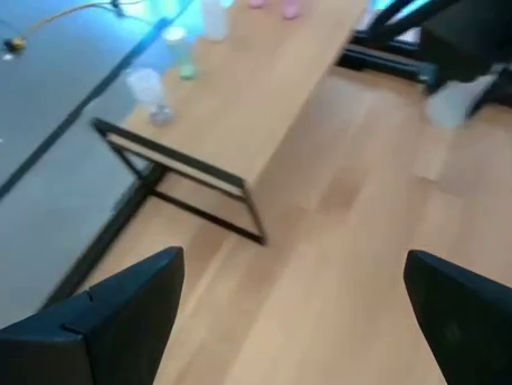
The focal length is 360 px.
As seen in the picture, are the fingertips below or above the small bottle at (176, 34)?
below
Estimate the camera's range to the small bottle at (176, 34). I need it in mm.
423
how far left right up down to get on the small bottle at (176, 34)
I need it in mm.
left 114; up 99
